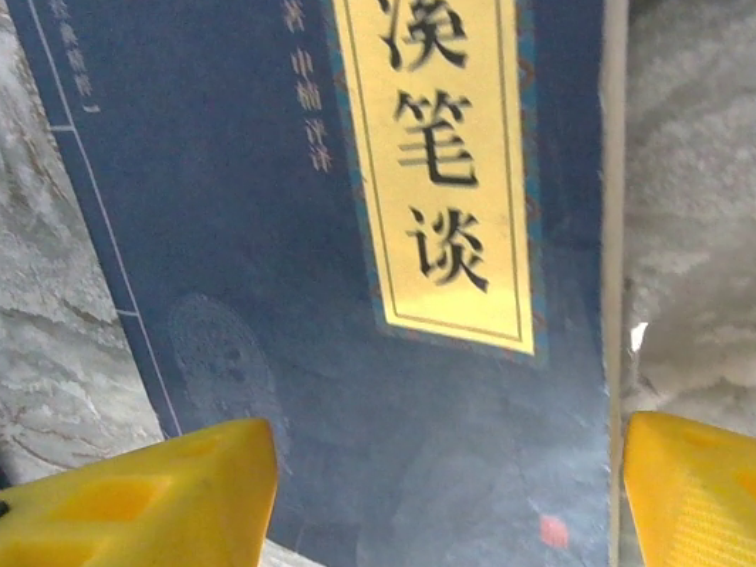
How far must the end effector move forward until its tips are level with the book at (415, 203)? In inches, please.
Roughly 1.0 inches.
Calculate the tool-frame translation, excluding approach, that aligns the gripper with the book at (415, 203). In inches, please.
Left by 0.3 inches, up by 1.3 inches.
